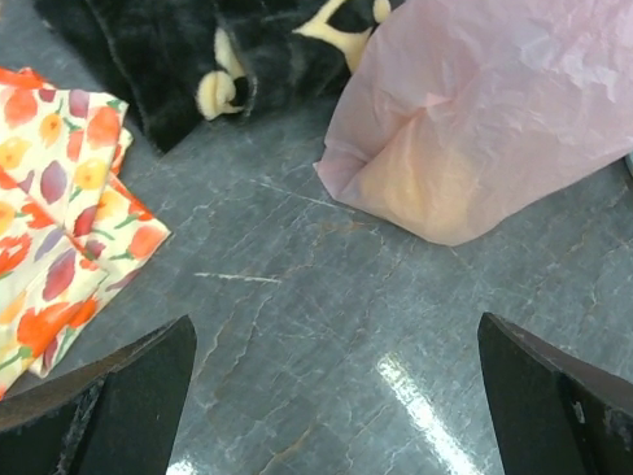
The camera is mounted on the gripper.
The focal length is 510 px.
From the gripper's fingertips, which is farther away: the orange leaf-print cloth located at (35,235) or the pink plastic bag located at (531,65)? The orange leaf-print cloth.
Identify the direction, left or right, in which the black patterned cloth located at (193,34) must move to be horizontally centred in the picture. Right.
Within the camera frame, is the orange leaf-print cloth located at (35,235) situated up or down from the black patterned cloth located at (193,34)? Down.
